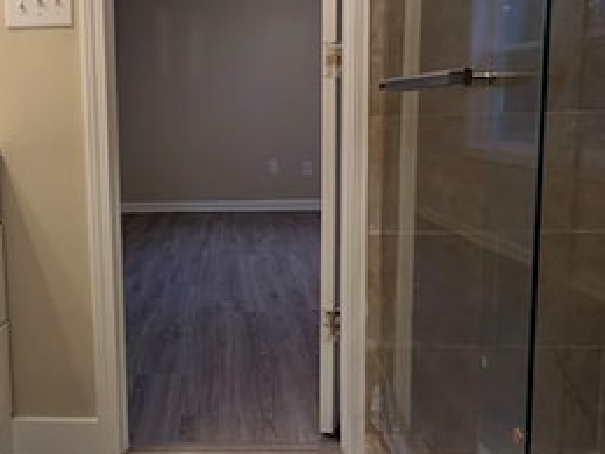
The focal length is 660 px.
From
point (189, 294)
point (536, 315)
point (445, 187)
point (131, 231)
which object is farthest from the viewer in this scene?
point (131, 231)

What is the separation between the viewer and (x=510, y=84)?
1.21 meters

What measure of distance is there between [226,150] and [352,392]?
4.01 meters

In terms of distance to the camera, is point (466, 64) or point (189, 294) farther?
point (189, 294)

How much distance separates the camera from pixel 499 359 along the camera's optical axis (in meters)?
1.33

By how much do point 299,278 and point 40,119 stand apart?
223cm

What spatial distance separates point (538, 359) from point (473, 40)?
655 mm

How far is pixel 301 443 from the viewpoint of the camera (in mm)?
1933

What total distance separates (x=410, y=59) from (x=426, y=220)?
0.39m

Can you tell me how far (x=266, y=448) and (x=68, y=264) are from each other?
754 millimetres

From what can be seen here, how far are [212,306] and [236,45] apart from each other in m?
3.03

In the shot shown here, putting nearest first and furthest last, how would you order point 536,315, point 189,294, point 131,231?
point 536,315, point 189,294, point 131,231

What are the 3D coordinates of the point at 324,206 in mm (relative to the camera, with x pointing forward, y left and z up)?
(1852, -46, 61)

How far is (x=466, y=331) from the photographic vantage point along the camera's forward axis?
148 cm

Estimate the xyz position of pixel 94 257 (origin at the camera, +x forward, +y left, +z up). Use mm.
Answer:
(1682, 555, -79)

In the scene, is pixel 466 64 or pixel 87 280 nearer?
pixel 466 64

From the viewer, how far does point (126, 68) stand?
17.5 feet

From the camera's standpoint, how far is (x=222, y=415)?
207cm

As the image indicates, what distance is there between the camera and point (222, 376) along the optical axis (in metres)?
2.35

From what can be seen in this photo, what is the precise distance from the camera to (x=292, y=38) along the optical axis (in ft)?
18.1

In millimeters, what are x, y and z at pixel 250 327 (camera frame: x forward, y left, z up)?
(2868, 245, -423)

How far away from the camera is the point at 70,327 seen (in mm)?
1706

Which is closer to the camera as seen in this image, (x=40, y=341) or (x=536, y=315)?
(x=536, y=315)
